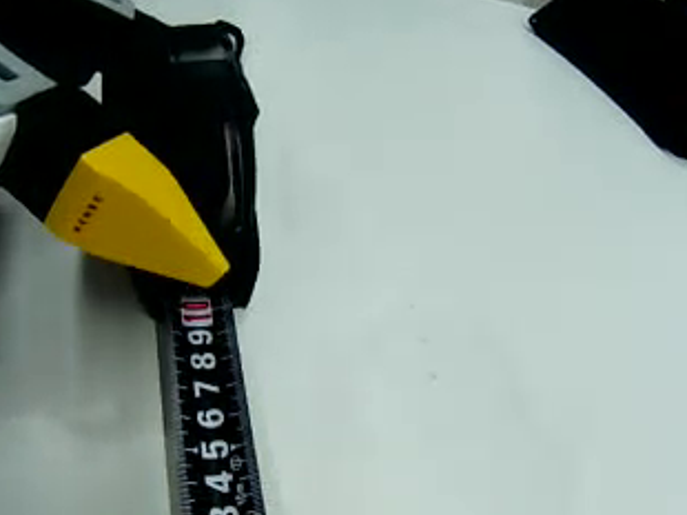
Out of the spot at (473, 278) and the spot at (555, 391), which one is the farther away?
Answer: the spot at (473, 278)
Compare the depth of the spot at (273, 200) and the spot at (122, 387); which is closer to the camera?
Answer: the spot at (122, 387)
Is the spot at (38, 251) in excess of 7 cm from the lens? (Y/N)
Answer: Y
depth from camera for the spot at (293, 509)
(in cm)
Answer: approximately 12.3 cm
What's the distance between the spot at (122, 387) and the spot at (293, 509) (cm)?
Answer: approximately 6.9 cm
